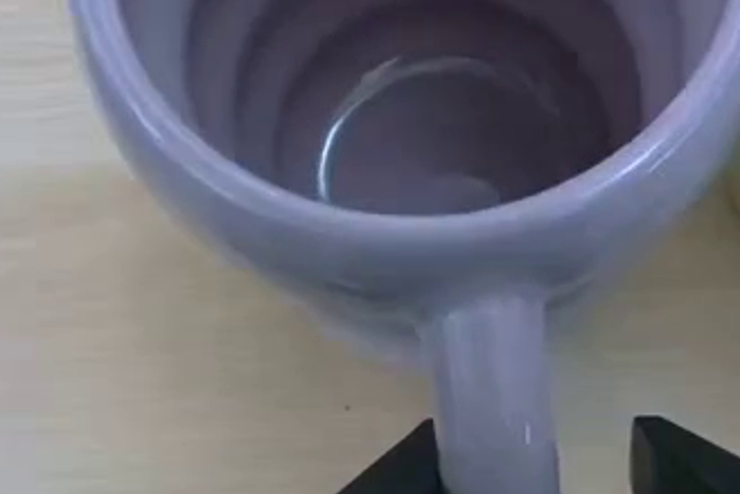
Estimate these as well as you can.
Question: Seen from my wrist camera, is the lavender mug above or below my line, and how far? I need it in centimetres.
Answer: 4.5 centimeters up

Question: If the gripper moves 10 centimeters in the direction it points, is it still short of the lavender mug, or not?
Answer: No

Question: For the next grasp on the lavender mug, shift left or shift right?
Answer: Left

